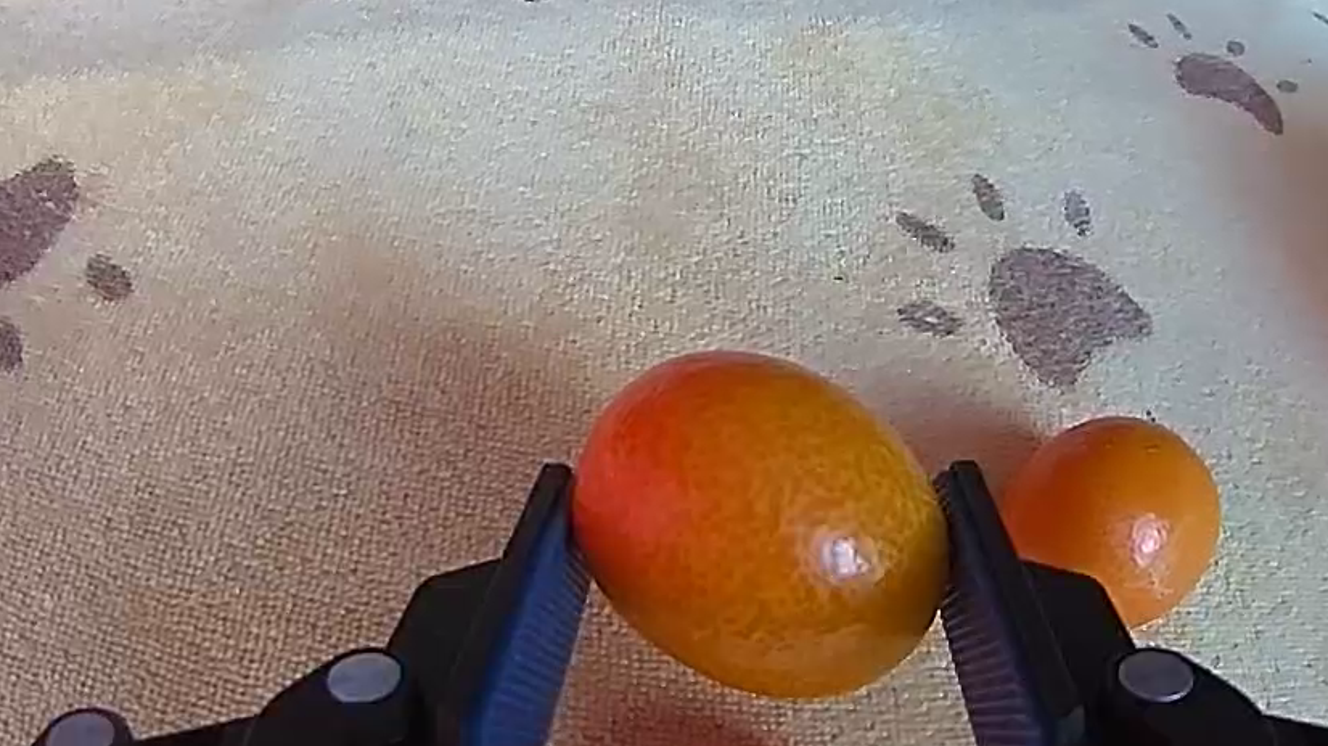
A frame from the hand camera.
Which half of the frame is the better place to drop a tool that must not touch the part of the paw-print towel seen at <156, 272>, left or right? Return JSON. Answer: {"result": "right"}
To put the paw-print towel seen at <156, 272> dead centre, is aiming the camera a bit more to the right the correct fix? Return JSON. Answer: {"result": "no"}
